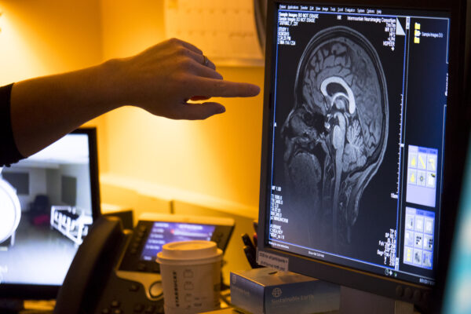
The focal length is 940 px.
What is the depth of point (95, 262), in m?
1.433
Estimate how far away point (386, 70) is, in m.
1.061
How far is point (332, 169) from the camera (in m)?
1.126
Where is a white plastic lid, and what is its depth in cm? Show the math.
Pixel: (189, 253)
Edge pixels: (157, 254), (221, 251)
Span in the image = sqrt((221 - 157)^2 + (254 - 251)^2) = 64 px
Physical span: about 8.9 cm
Depth = focal length * physical span / span in the image = 940 * 8.9 / 64 = 130.7 cm
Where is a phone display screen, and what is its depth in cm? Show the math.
Pixel: (173, 235)
Edge pixels: (144, 245), (214, 225)
Span in the image = sqrt((214 - 144)^2 + (245 - 225)^2) = 73 px
Physical span: about 11.9 cm
Depth = focal length * physical span / span in the image = 940 * 11.9 / 73 = 153.2 cm
